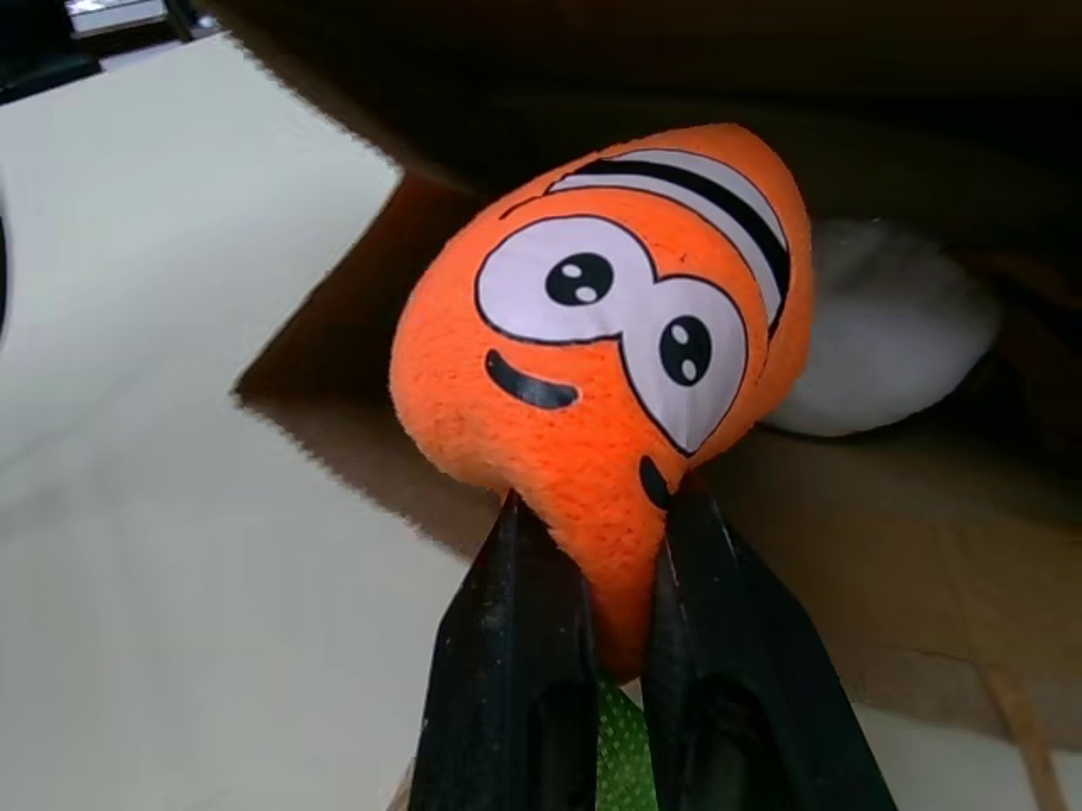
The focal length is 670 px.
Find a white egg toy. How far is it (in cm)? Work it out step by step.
Location: (890, 330)
Opposite edges: (870, 429), (917, 234)
Size in pixels = √((917 − 870)² + (429 − 234)²) = 201 px
Actual size ≈ 5.5 cm
Distance = focal length × actual size / size in pixels = 670 × 5.5 / 201 = 18.3 cm
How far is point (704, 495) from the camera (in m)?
0.074
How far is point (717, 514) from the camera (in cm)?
7.1
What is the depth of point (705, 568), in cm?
6.5
